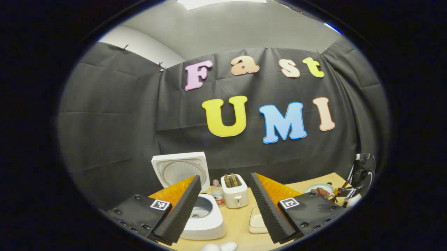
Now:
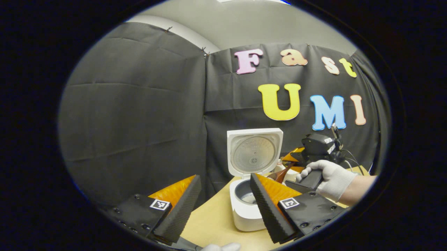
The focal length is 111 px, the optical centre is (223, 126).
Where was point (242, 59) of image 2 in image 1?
[191, 73]
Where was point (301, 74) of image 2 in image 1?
[250, 84]
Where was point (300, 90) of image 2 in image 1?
[248, 102]
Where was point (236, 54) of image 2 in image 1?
[186, 68]
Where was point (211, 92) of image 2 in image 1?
[162, 110]
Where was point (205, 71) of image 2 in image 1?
[158, 89]
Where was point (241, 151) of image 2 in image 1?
[167, 174]
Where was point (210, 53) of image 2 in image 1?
[165, 68]
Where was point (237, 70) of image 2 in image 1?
[185, 86]
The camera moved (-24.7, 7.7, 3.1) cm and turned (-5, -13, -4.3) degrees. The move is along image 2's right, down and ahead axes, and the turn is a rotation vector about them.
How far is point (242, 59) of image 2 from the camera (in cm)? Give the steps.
In image 1: (191, 73)
Lens distortion: too large to triangulate
Depth ≈ 93.6 cm
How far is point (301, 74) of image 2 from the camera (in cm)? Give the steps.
In image 1: (250, 84)
Lens distortion: too large to triangulate
Depth ≈ 69.1 cm
